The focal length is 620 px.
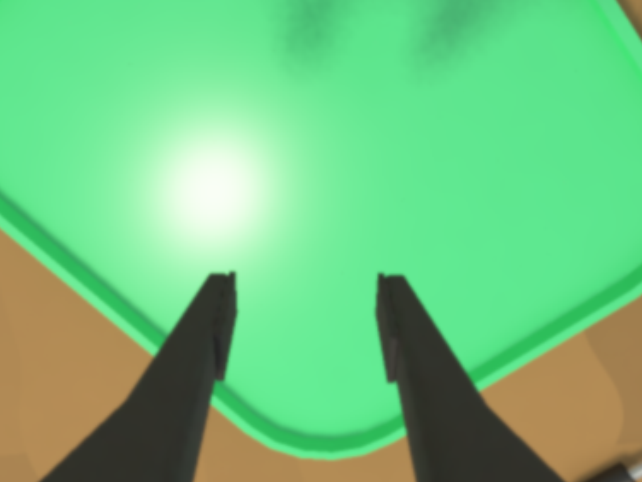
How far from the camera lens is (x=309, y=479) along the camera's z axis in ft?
0.94

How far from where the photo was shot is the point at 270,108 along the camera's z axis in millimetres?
201

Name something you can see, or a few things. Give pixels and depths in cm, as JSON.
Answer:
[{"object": "tray", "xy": [320, 135], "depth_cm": 20.6}]

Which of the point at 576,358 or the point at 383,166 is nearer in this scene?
the point at 383,166

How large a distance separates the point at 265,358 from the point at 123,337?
5.8 centimetres

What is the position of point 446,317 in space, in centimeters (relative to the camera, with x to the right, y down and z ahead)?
(4.8, 2.9, 24.0)

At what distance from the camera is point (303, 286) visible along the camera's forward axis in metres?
0.23

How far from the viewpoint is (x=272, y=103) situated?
0.20 meters

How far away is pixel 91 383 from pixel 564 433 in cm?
20.3

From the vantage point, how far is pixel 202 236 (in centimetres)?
22.3

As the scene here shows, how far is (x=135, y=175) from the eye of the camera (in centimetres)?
21.2

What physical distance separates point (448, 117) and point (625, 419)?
6.24 inches

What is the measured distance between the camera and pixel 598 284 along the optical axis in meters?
0.23

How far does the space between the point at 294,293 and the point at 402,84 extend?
86 mm

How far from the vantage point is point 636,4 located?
19.1 centimetres

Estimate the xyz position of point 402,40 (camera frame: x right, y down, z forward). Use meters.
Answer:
(0.025, -0.062, 0.192)
